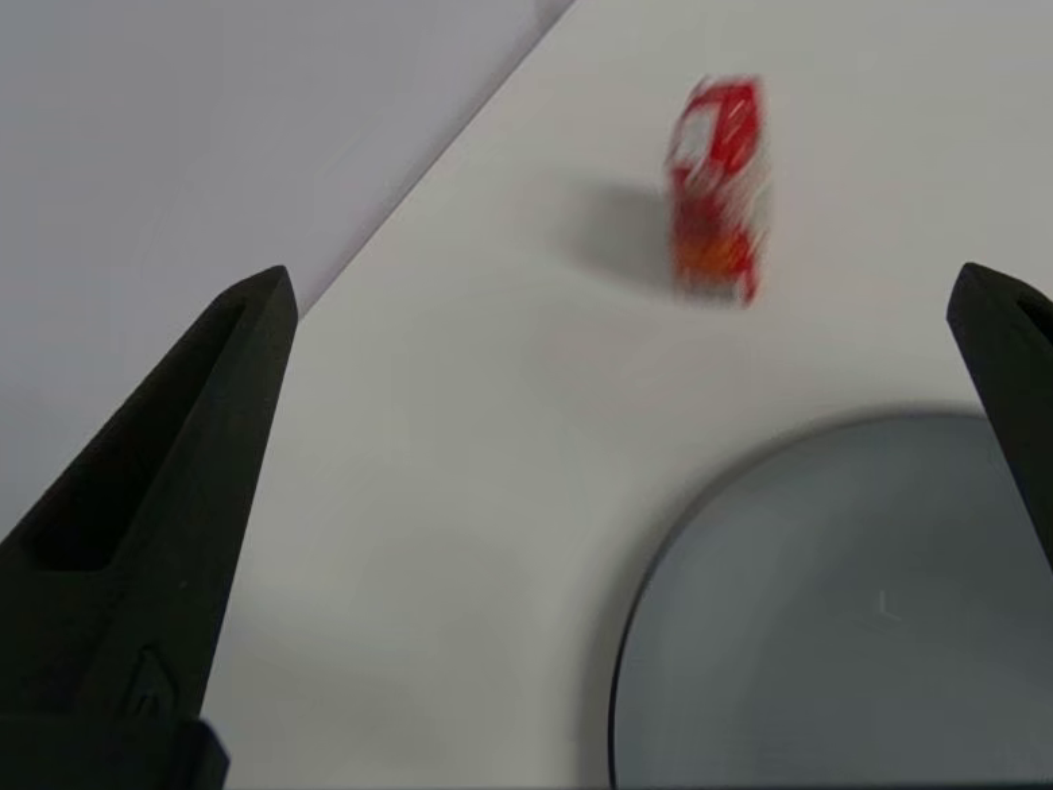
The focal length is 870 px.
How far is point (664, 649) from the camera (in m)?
0.30
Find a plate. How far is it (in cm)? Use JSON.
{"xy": [864, 605], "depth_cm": 30.4}
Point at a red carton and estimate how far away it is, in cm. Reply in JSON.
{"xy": [720, 188], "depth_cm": 33.8}
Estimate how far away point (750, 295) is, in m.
0.39
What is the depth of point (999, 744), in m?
0.27
